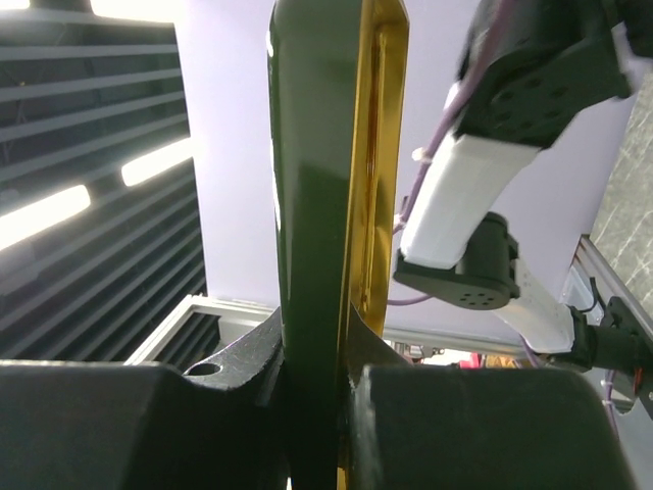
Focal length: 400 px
| point (546, 320) distance from lens (m) | 0.51 |
| point (73, 261) range from camera (m) | 2.20 |
| direct distance point (73, 261)–point (122, 96) (m) | 1.04 |
| straight-line distance point (546, 320) to point (218, 152) (m) | 0.74 |
| sensor-to-point (543, 157) distance (m) | 0.76 |
